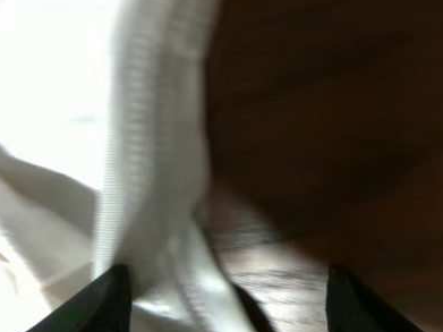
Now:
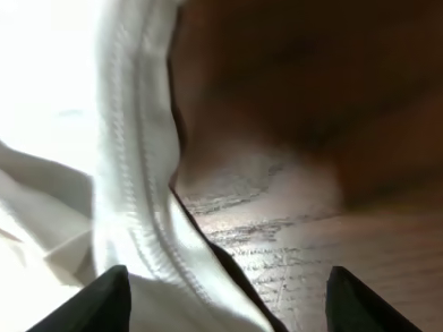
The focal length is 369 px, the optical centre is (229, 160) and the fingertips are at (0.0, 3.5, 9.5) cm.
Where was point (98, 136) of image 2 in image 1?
[106, 149]
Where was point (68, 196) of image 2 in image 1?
[73, 215]
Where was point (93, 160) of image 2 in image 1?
[100, 178]
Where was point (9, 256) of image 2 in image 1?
[1, 281]
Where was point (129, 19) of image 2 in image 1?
[154, 9]
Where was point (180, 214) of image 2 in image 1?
[201, 247]
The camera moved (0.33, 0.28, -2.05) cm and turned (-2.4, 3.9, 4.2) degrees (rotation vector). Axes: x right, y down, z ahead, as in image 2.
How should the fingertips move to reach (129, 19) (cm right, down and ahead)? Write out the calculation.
Match in image 1: (154, 9)
Lens distortion: small
With the camera's turn undone = (154, 9) rotated by (2.4, -3.9, -4.2) degrees = (114, -5)
Parallax in y = -5 - 19 = -24 px
Pixels from centre = -5 - 160 = -165 px
Depth = (focal length * move down - pixels from centre * move ahead) / parallax = (369 * 0.28 - (-165) * (-2.05)) / (-24) = (103.32 - 338.25) / (-24) = -234.93 / (-24) = 9.8 cm
Right of the camera = (x - centre x) * depth / focal length = (129 - 229) * 9.8 / 369 = -2.7 cm
Down from the camera = (y - centre y) * depth / focal length = (19 - 160) * 9.8 / 369 = -3.7 cm
Offset = (right, down, depth) - fingertips = (-2.7, -3.7, 9.8) - (0.0, 3.5, 9.5) = (-2.7, -7.2, 0.3) cm
Between the fingers? no
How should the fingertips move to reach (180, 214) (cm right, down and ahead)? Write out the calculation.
Match in image 1: (201, 247)
Lens distortion: small
With the camera's turn undone = (201, 247) rotated by (2.4, -3.9, -4.2) degrees = (182, 234)
Parallax in y = 234 - 214 = 20 px
Pixels from centre = 234 - 160 = 74 px
Depth = (focal length * move down - pixels from centre * move ahead) / parallax = (369 * 0.28 - 74 * (-2.05)) / 20 = (103.32 - (-151.7)) / 20 = 255.02 / 20 = 12.8 cm
Right of the camera = (x - centre x) * depth / focal length = (180 - 229) * 12.8 / 369 = -1.7 cm
Down from the camera = (y - centre y) * depth / focal length = (214 - 160) * 12.8 / 369 = 1.9 cm
Offset = (right, down, depth) - fingertips = (-1.7, 1.9, 12.8) - (0.0, 3.5, 9.5) = (-1.7, -1.6, 3.3) cm
Between the fingers? no
